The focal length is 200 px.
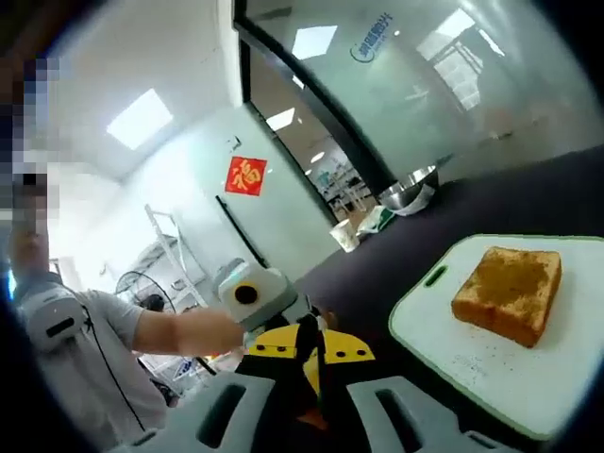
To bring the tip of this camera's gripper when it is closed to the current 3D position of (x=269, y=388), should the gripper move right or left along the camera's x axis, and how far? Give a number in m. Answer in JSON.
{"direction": "left", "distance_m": 0.026}

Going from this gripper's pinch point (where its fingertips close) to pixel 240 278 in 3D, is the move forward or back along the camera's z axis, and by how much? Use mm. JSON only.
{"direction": "forward", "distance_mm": 59}

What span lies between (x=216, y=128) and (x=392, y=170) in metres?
1.68

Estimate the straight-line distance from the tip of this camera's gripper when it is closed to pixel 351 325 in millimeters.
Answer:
183

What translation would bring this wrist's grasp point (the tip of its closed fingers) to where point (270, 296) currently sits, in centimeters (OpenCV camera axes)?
(-5.6, 1.2, 6.8)

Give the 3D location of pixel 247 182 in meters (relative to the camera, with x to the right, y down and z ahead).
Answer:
(-0.576, -0.434, 1.650)

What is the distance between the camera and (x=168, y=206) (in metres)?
1.53

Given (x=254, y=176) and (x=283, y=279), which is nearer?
(x=283, y=279)

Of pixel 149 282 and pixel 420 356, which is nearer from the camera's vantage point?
pixel 420 356

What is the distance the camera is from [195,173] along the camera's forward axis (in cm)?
157.0

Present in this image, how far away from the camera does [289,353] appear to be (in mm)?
75

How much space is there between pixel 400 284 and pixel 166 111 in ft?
6.65

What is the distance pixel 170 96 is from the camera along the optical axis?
1039 millimetres

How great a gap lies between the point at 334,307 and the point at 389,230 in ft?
0.97

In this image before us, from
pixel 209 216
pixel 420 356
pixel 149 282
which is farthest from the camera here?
pixel 209 216

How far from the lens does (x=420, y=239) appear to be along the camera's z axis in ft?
1.23

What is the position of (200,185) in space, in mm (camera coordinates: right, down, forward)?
(-1030, -426, 1581)

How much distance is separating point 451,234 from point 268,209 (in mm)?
1533

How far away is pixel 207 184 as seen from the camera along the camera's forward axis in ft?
5.22

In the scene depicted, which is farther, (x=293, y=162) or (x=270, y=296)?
(x=293, y=162)

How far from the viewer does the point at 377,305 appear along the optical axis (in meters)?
0.28

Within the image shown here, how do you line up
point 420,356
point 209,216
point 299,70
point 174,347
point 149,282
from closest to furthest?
point 420,356 → point 174,347 → point 299,70 → point 149,282 → point 209,216

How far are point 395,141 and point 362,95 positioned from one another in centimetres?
22.3

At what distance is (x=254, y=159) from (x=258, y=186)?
26.3 centimetres

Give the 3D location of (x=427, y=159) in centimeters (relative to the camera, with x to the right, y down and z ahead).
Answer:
(40.8, -26.0, 59.2)

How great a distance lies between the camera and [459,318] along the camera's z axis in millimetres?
153

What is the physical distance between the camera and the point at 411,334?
18.6 centimetres
